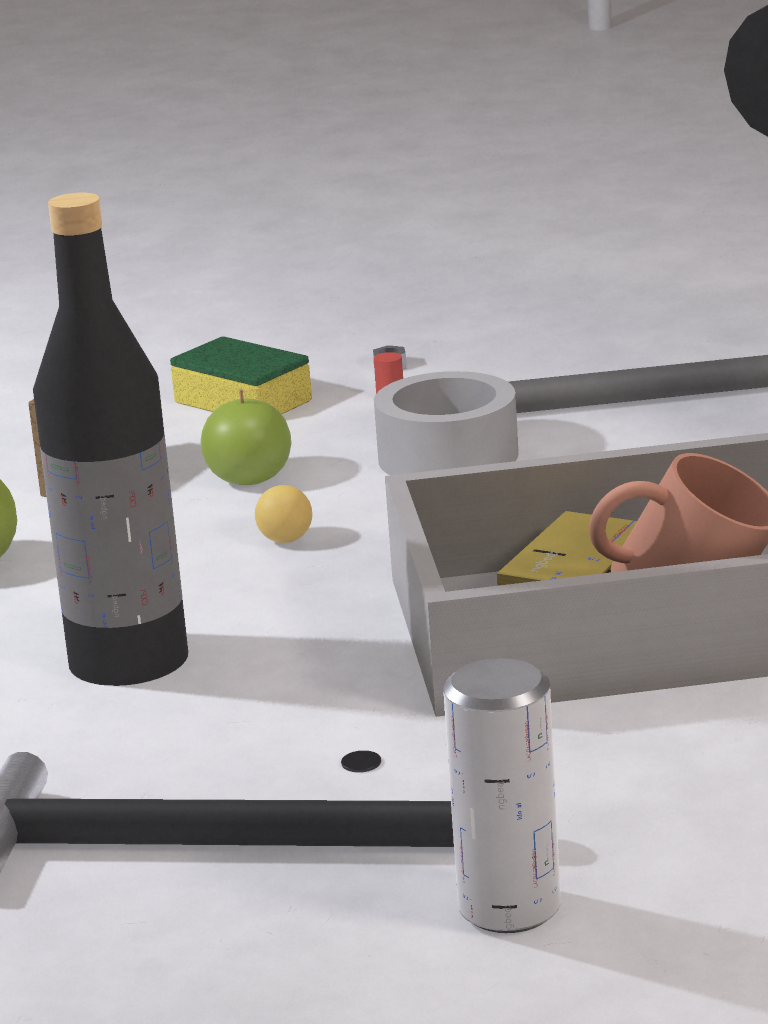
1. What's the distance from my viewpoint to the spot at pixel (574, 947)? Round it.
1.3 m
2. Let me know the depth of the can near (503, 794). Round it.
1.3 m
3. Which is closer: the coin near (361, 761), the spot at pixel (330, 319)?
the coin near (361, 761)
4. How far would I have to move to get from the ball near (283, 514) to the coin near (361, 761) in a straight line? Round it.
0.3 m
5. Give the depth of the bottle near (106, 471) relative to the camera. Round it.
1.6 m
6. Depth of the ball near (283, 514) from the viewer? Round it.
1.8 m
